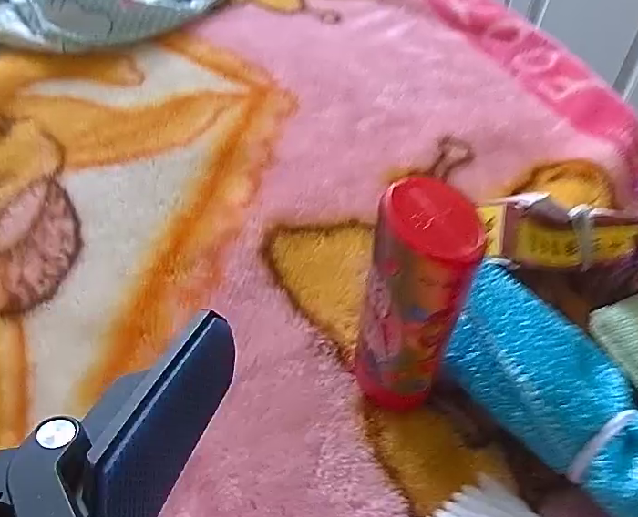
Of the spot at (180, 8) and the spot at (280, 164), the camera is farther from the spot at (180, 8).
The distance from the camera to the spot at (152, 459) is 8.9cm.
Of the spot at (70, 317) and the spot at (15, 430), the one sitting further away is the spot at (70, 317).
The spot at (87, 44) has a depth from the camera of 33.7cm.
